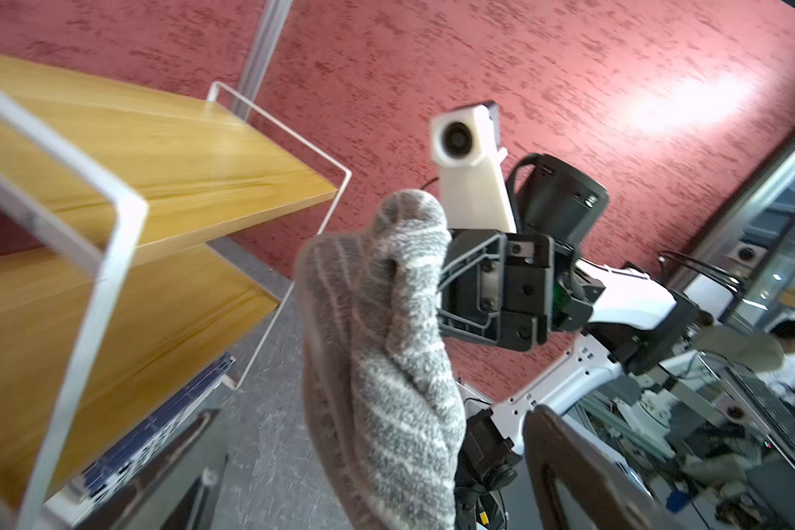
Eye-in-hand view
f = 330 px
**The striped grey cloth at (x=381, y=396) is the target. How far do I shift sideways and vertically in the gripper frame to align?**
Move 0.1 in to the right and 1.0 in down.

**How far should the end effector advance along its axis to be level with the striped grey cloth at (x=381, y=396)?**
1.2 in ahead.

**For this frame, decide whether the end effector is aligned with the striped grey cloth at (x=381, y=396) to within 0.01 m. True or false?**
false

